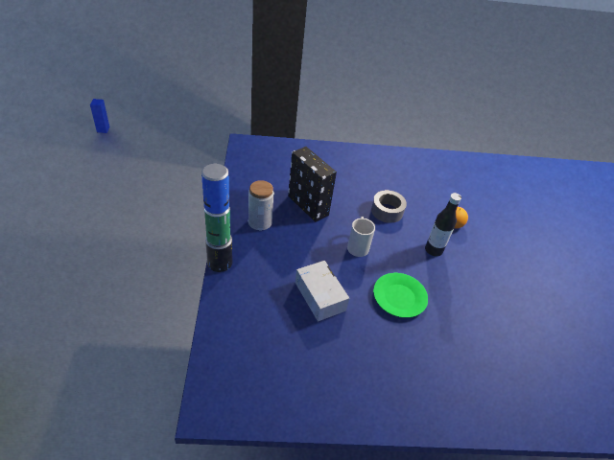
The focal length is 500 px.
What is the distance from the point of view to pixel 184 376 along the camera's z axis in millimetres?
2122

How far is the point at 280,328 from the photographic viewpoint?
1.362m

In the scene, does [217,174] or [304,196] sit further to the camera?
[304,196]

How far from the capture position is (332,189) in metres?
1.591

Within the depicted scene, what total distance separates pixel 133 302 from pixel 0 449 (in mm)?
758

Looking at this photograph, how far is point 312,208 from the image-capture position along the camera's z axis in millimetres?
1634

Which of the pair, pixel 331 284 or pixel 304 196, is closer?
pixel 331 284

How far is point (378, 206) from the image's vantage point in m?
1.665

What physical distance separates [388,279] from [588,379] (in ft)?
1.937

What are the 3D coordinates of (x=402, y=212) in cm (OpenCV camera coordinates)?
(31.8, -5.9, 167.1)

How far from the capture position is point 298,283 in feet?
4.737

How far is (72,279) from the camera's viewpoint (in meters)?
2.408

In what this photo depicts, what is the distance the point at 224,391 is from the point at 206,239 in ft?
1.385

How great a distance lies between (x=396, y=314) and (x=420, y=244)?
0.312 meters

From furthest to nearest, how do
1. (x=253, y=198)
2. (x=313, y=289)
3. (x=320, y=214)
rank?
1. (x=320, y=214)
2. (x=253, y=198)
3. (x=313, y=289)

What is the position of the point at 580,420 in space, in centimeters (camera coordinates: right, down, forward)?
(68.6, 47.7, 125.8)

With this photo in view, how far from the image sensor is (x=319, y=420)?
1.196 m
